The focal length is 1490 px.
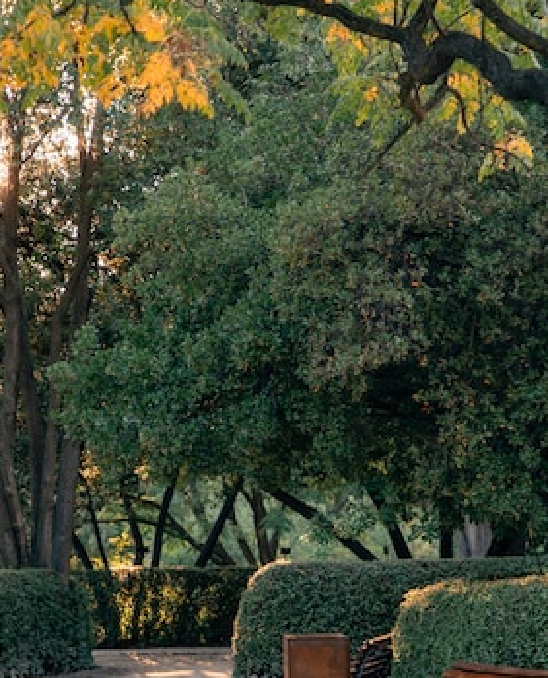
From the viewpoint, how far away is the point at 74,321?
81.3 ft

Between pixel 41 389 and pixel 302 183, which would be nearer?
pixel 302 183

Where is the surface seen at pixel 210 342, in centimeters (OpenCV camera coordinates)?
(-70, 4, 1650)

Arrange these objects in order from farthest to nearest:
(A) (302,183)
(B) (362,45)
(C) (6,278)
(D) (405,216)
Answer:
(C) (6,278) → (A) (302,183) → (D) (405,216) → (B) (362,45)

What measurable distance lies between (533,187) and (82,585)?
42.4ft

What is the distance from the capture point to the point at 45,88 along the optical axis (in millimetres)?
8842

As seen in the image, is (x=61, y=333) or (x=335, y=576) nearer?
(x=335, y=576)

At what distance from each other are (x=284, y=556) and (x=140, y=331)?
57.9 ft

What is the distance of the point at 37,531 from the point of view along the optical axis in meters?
24.6

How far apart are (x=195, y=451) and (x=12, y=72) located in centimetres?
939

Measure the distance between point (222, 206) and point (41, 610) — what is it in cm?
823

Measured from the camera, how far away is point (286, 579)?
66.1 ft

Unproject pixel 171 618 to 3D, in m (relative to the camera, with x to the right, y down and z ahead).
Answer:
(-1.98, 5.43, 28.93)

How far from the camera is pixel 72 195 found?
25.4 metres

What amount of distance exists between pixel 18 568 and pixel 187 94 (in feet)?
57.2

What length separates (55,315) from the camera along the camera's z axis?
24791 mm

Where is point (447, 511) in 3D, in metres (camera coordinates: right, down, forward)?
(2.00, 1.99, 17.22)

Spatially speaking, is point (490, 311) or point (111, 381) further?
point (111, 381)

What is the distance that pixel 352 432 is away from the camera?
51.5ft

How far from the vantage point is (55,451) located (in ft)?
81.1

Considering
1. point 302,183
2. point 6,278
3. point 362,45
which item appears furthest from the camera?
point 6,278

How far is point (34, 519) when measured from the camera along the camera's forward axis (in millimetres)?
24711

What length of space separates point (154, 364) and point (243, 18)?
26.8ft
